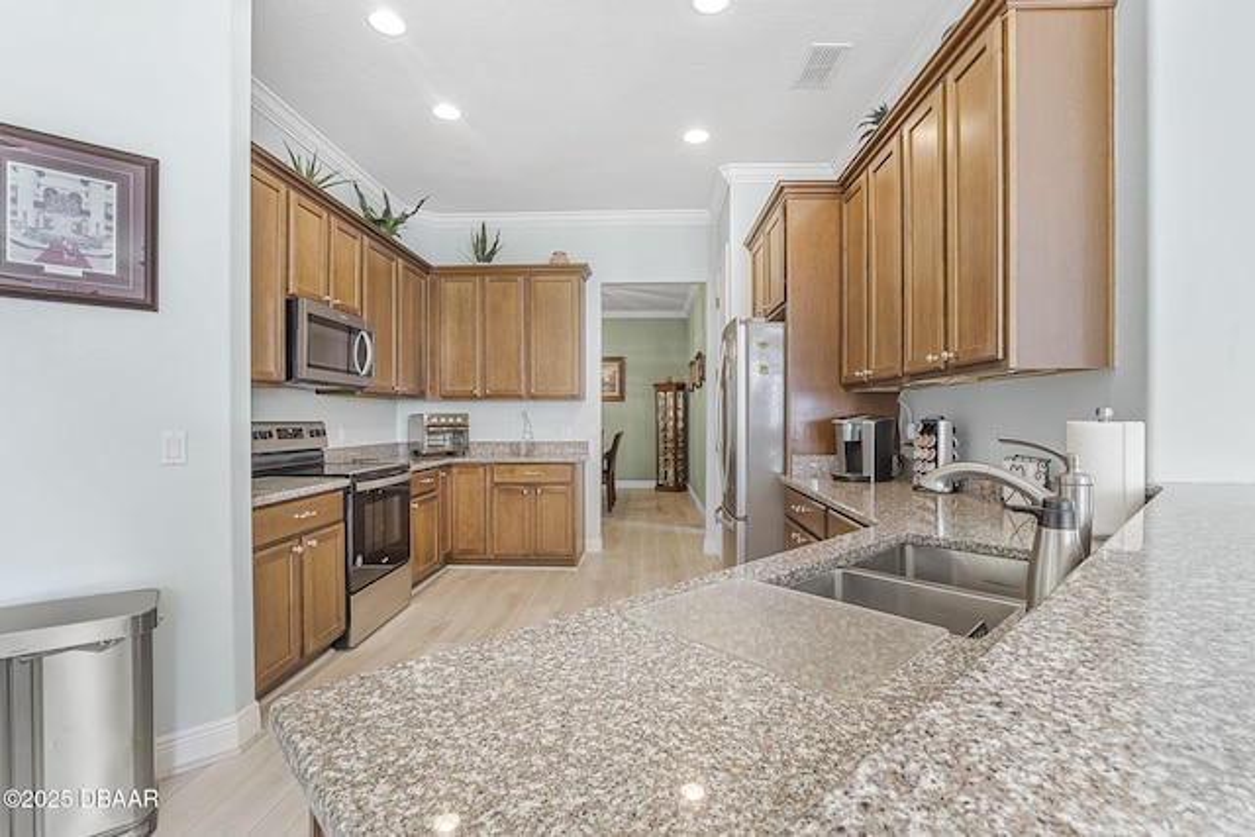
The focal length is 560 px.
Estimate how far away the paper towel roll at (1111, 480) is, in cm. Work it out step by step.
Opposite edges: (1104, 420), (1104, 539)
True span ≈ 28.0 cm
Span in the image = 539 - 420 = 119 px
Distance = focal length × true span / span in the image = 560 × 28.0 / 119 = 131.8 cm
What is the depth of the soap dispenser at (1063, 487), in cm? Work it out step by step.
Opposite edges: (999, 436), (1086, 558)
True span ≈ 27.5 cm
Span in the image = √((1086 - 999)² + (558 - 436)²) = 150 px
Distance = focal length × true span / span in the image = 560 × 27.5 / 150 = 102.7 cm
